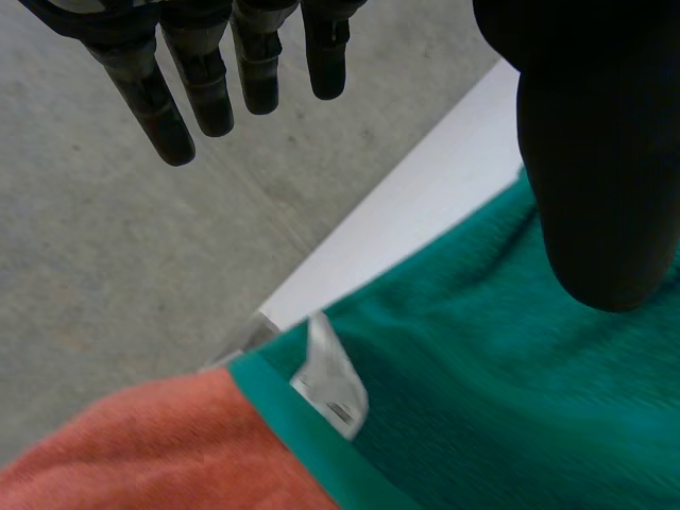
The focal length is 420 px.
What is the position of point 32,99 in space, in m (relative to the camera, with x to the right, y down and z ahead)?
(-0.371, -0.192, 0.497)

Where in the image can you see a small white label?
[332, 374]

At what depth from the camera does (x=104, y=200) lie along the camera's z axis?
53.4 centimetres

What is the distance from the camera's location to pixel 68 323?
0.520 meters

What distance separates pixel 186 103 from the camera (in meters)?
0.572

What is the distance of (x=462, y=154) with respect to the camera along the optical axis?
53.5 centimetres

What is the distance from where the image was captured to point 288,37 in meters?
0.634

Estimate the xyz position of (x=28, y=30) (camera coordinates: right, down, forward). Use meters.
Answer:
(-0.373, -0.272, 0.494)

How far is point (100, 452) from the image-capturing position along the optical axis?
8.11 inches

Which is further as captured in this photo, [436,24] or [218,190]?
[436,24]

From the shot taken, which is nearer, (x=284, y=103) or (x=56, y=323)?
(x=56, y=323)

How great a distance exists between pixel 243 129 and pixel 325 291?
287 millimetres

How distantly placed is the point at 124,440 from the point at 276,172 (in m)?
0.480

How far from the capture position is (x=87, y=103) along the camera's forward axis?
0.522 m

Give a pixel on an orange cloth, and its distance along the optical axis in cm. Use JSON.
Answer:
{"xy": [139, 452], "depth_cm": 20.6}

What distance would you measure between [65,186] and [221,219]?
0.637 feet

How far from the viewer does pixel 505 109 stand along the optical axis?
56.0 centimetres

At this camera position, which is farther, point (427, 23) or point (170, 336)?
point (427, 23)

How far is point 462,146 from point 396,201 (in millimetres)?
115
